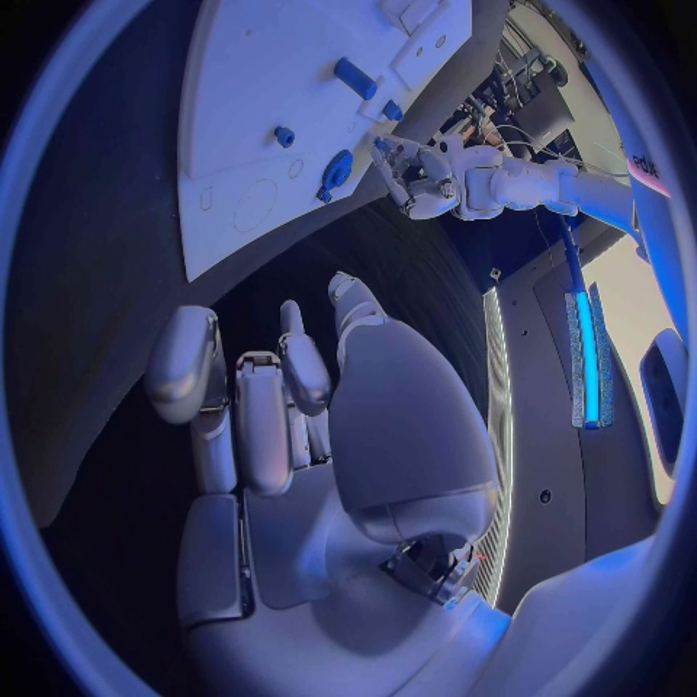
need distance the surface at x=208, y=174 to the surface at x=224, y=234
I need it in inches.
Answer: Approx. 3.1 inches
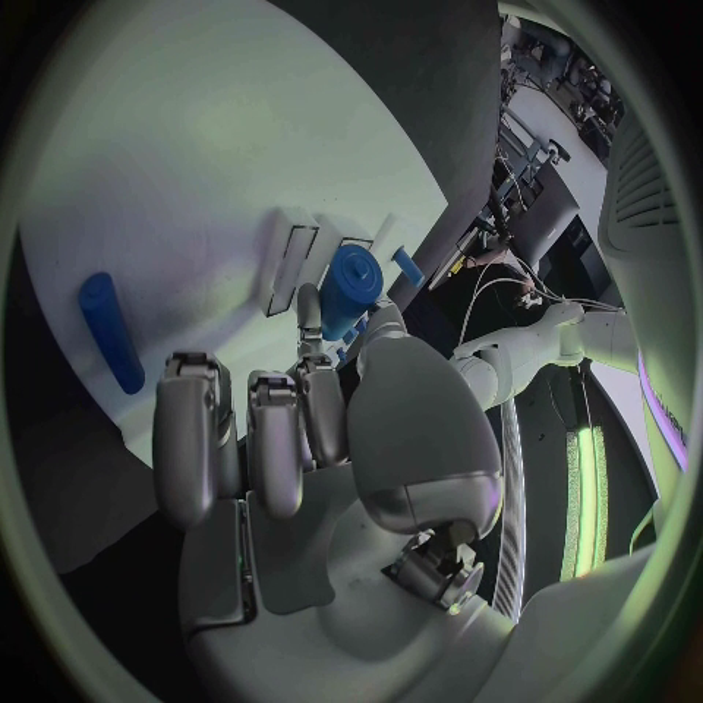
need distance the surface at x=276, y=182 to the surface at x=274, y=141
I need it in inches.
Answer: Approx. 0.6 inches
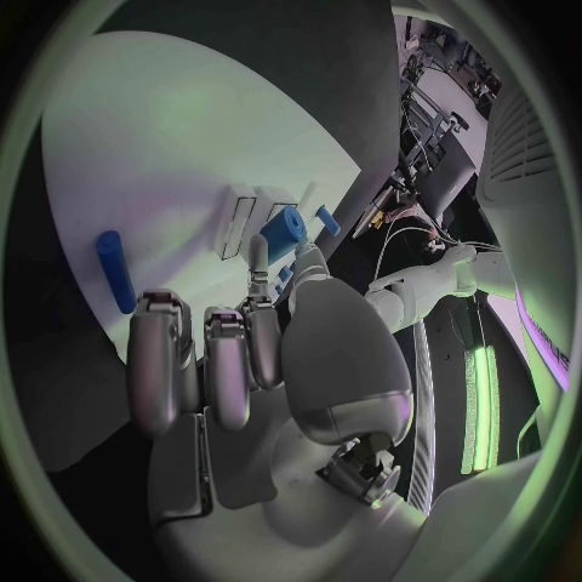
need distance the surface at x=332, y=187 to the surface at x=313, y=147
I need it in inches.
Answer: Approx. 4.4 inches
